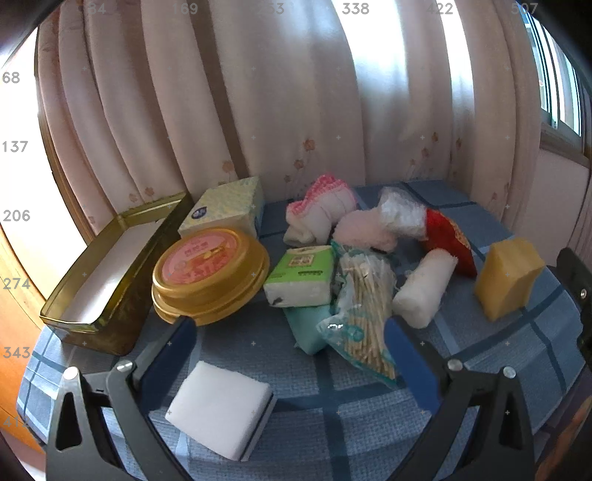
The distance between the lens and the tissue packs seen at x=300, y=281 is 16.3 centimeters.
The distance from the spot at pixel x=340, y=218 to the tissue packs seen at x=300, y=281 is 12.2 centimeters.
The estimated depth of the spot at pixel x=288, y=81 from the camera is 25.0 centimeters.
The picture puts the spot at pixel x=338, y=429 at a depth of 10.6 centimeters.
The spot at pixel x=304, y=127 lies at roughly 30.1 centimeters from the camera.
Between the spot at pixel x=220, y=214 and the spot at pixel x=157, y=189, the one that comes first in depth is the spot at pixel x=220, y=214.
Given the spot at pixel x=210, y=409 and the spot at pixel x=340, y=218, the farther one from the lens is the spot at pixel x=340, y=218.
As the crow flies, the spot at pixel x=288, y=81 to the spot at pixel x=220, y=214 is 21.0 centimeters.
